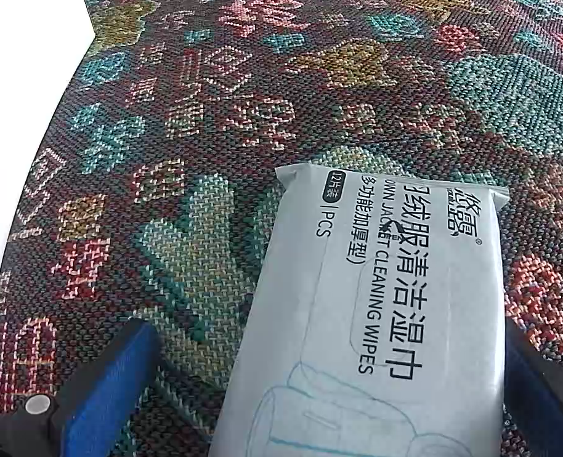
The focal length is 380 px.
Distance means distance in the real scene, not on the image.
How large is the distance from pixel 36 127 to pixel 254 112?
12.5cm

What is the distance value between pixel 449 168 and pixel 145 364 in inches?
5.29

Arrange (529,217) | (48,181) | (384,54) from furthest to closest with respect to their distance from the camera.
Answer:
(384,54) > (48,181) > (529,217)

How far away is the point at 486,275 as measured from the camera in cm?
9.0

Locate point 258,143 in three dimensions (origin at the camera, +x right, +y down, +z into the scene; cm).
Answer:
(-1.0, -3.6, 16.1)

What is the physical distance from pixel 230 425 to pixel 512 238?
116 mm

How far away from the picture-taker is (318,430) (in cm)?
7.1

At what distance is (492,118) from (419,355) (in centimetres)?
13.6

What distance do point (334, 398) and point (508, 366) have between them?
0.159ft

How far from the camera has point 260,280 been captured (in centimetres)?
10.1

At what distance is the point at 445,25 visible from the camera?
0.216m

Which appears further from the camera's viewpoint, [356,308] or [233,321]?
[233,321]

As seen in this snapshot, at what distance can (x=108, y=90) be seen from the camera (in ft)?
0.649

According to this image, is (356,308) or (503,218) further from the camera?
(503,218)

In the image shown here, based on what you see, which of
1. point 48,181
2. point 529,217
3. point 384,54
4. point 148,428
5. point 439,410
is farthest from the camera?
point 384,54

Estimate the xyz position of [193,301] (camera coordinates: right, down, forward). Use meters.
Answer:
(-0.029, 0.024, 0.122)

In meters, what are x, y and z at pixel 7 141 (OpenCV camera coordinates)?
(-0.136, -0.040, 0.147)

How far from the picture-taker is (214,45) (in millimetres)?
212

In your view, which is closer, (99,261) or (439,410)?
(439,410)

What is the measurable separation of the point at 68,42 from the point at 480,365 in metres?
0.282

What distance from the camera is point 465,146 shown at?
15.1 cm

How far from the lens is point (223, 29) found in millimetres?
224

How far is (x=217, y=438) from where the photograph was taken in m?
0.076
